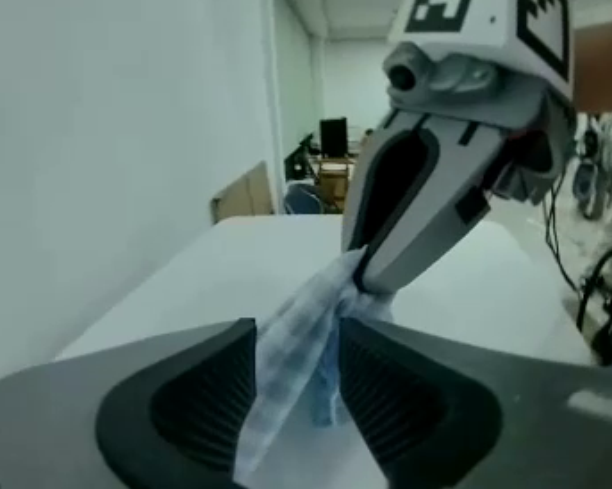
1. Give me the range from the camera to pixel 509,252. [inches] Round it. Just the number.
15
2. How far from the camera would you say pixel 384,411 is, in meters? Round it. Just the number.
0.08
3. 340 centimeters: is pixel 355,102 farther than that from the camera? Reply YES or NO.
YES
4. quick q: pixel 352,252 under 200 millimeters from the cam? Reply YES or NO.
YES
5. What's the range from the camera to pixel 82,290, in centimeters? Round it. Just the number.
40
